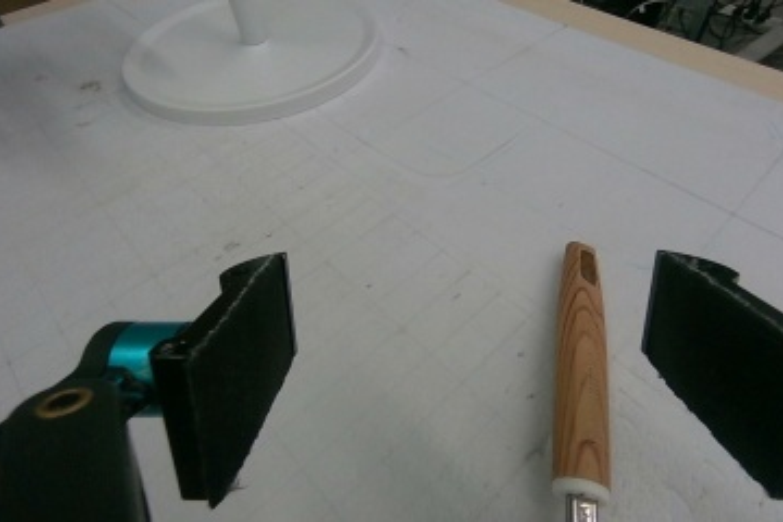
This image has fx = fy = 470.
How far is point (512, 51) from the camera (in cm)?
38.0
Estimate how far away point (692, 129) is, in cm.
30.4
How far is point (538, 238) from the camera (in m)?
0.248
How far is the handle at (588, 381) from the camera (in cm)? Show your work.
Physical size ≈ 2.0 cm
Opposite edges: (555, 381), (607, 381)
Apparent size = 607 - 555 = 52 px
Depth = focal length · physical size / apparent size = 470 · 2.0 / 52 = 18.1 cm
